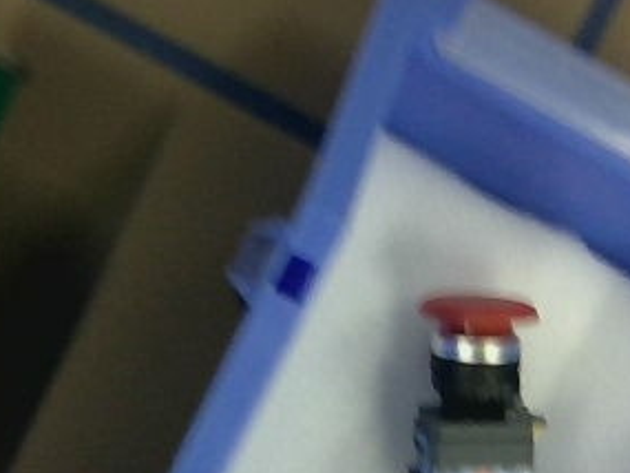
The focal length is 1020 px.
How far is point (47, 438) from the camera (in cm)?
37.4
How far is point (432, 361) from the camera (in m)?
0.351
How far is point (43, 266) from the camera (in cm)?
37.0
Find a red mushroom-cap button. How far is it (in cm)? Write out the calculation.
Pixel: (460, 312)
Edge pixels: (422, 312), (533, 319)
Span in the image = √((533 − 422)² + (319 − 312)²) = 111 px
True span ≈ 3.6 cm
Distance = focal length × true span / span in the image = 1020 × 3.6 / 111 = 33.1 cm
